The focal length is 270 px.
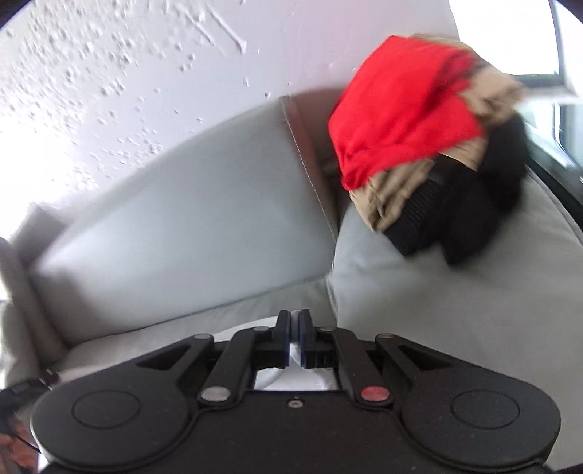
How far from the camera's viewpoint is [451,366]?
0.067 m

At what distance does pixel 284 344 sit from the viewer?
94mm

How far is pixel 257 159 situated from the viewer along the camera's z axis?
0.959ft

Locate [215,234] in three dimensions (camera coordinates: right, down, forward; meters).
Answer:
(-0.107, -0.027, 0.333)

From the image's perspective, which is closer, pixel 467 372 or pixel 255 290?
pixel 467 372

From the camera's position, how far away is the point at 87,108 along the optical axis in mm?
278

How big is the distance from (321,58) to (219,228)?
251 mm

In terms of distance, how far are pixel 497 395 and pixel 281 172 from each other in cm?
29.3

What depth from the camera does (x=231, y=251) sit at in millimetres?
342

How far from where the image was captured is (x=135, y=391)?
2.01 inches

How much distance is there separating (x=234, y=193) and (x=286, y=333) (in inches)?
9.48

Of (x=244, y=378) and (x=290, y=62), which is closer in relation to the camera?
(x=244, y=378)

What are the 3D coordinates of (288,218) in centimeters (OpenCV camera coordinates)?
(-1.5, -4.5, 32.5)

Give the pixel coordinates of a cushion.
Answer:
[437, 298]

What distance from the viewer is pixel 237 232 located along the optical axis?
331 mm

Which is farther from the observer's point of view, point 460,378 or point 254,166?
point 254,166

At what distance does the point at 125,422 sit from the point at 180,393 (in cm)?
1.6

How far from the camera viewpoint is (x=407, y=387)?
0.205ft
